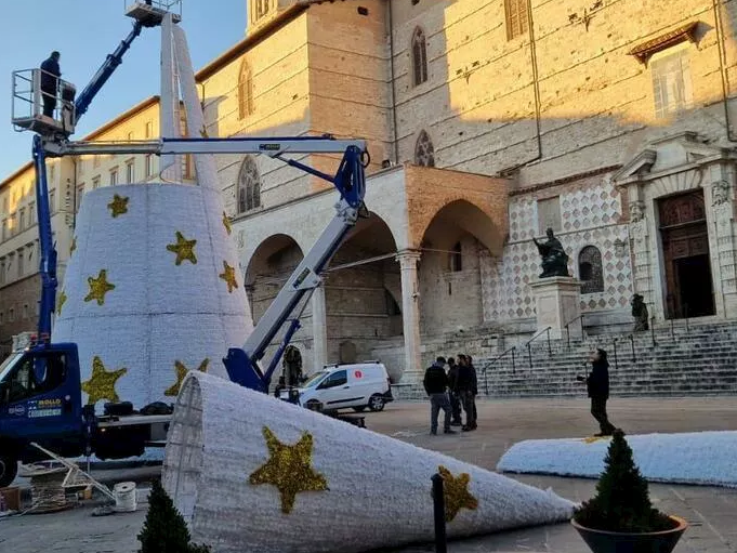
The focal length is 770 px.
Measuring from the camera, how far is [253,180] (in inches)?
1387

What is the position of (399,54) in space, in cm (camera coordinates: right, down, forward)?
(127, -932, 3263)

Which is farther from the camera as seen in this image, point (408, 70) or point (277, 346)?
point (408, 70)

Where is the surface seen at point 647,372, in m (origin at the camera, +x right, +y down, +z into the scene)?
(6.57, 2.28, 18.84)

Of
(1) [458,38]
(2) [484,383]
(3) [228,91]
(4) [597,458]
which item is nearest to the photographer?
(4) [597,458]

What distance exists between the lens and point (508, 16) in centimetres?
2841

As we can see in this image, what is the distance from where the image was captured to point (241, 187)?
118ft

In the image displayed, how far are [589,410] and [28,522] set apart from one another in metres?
11.3

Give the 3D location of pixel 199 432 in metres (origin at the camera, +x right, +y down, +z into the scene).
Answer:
(-1.07, 0.99, 4.79)

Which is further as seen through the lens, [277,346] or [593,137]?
[593,137]

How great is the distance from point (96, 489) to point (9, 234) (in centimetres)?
4532

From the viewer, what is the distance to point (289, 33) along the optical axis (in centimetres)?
3199

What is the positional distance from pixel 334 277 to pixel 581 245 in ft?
32.8

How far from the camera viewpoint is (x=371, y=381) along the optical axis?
66.7 feet

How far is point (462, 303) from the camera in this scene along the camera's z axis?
28383mm

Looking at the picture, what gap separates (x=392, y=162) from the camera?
32730mm

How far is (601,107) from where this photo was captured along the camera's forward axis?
24.9 meters

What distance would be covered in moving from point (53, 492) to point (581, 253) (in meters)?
19.5

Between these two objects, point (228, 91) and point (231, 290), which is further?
point (228, 91)

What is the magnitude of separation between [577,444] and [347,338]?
74.8ft

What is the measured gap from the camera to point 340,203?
11.8m

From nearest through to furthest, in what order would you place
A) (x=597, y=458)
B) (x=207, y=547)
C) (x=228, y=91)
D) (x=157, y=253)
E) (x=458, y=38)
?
(x=207, y=547) < (x=597, y=458) < (x=157, y=253) < (x=458, y=38) < (x=228, y=91)

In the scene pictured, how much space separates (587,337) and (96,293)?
50.2 feet
